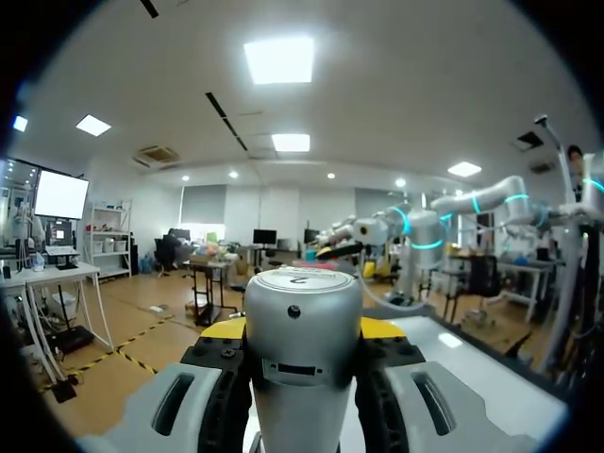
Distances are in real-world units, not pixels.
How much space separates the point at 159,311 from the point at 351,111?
360.7 centimetres

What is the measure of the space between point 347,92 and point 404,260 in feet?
6.944

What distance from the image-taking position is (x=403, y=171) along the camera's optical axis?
4021mm

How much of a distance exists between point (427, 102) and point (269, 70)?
181.5 centimetres

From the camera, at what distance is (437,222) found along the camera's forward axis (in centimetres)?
52.5

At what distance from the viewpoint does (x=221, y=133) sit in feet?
8.812

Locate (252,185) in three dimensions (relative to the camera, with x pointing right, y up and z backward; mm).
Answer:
(-1345, 1192, -4749)

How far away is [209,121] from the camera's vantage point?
89.55 inches

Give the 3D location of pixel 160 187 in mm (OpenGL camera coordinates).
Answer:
(-3779, 1197, -4088)

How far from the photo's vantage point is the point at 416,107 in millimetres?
1827

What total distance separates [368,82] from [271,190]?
3.549 metres

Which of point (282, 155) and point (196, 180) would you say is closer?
point (282, 155)

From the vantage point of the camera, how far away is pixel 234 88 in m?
1.669

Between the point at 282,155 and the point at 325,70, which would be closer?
the point at 325,70

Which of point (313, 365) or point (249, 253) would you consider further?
point (249, 253)

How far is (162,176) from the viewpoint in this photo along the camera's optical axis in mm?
3861

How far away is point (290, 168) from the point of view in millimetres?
4138
